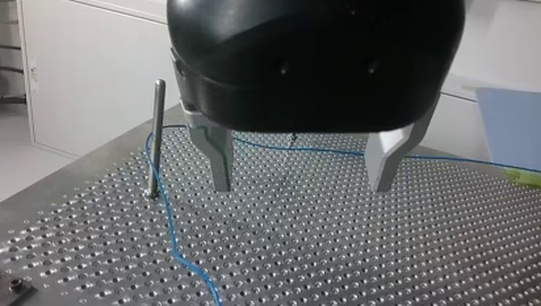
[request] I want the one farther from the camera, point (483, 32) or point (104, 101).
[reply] Point (104, 101).
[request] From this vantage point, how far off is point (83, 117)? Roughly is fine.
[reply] 170 cm.
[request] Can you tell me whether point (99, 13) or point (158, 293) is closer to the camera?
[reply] Point (158, 293).
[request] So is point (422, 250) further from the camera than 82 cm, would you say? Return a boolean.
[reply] False
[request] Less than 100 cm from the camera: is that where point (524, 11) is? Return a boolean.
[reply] False
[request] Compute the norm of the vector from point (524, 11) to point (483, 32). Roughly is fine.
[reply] 13 cm.
